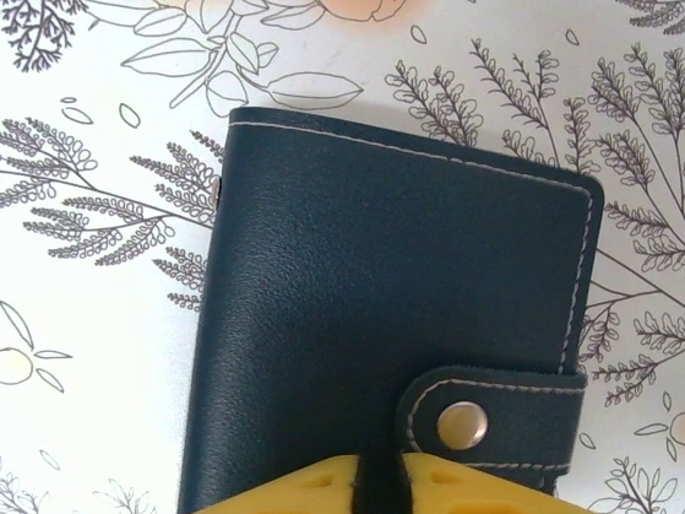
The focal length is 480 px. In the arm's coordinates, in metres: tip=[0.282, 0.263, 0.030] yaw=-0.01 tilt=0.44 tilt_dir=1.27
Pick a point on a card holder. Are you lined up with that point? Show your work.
Card holder: at (385, 282)
Where the gripper would land: (379, 468)
Gap right in the image: about 0.002 m
Gap up in the image: about 0.038 m
Image right, in the arm's axes = (cos(yaw), sin(yaw)) = (cos(-0.01), sin(-0.01)) = (1.000, -0.010)
Image up, in the arm's axes = (-sin(yaw), cos(yaw)) = (0.010, 1.000)
Move = gap right * image right + gap up * image up = 0.002 * (1.000, -0.010) + 0.038 * (0.010, 1.000) = (0.002, 0.038) m
Goal = tip + move = (0.282, 0.263) + (0.002, 0.038) = (0.284, 0.301) m
Length of the move = sqrt(0.002^2 + 0.038^2) = 0.038 m
Lined up (within 0.02 m)? 0.038 >= 0.02, so no
